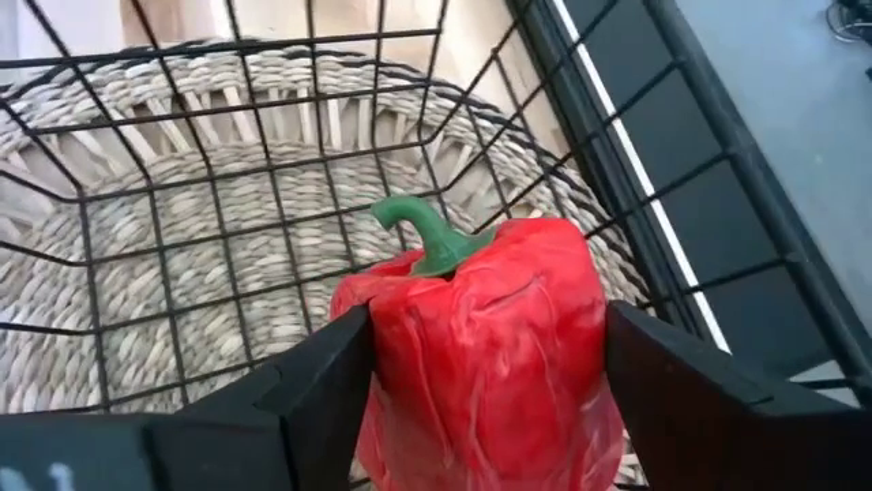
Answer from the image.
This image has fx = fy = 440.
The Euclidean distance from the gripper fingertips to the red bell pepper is 1.1 in.
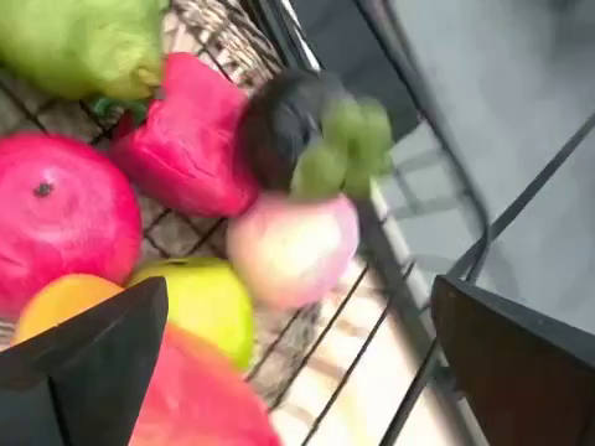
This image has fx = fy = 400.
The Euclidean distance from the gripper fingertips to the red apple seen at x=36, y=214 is 4.1 in.
